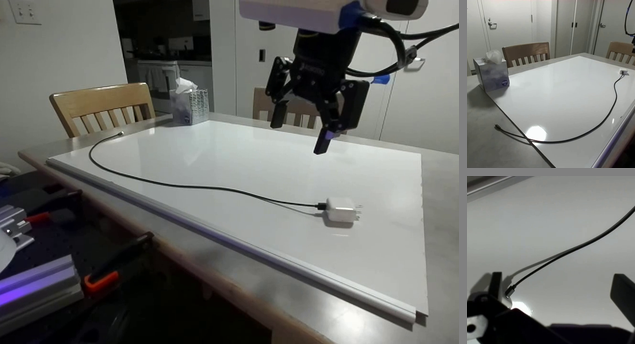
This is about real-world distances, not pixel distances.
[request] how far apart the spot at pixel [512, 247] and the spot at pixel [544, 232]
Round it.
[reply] Around 6 centimetres.
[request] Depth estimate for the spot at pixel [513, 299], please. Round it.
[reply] Around 33 centimetres.
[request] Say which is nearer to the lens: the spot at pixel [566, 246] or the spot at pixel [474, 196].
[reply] The spot at pixel [474, 196].
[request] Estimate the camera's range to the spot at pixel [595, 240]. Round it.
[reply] Around 34 centimetres.
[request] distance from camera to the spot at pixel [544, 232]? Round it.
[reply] Around 31 centimetres.
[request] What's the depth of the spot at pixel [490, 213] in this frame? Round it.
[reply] Around 28 centimetres.
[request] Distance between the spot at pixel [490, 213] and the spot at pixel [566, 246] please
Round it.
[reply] Around 13 centimetres.
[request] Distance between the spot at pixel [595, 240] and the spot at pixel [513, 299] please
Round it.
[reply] Around 17 centimetres.
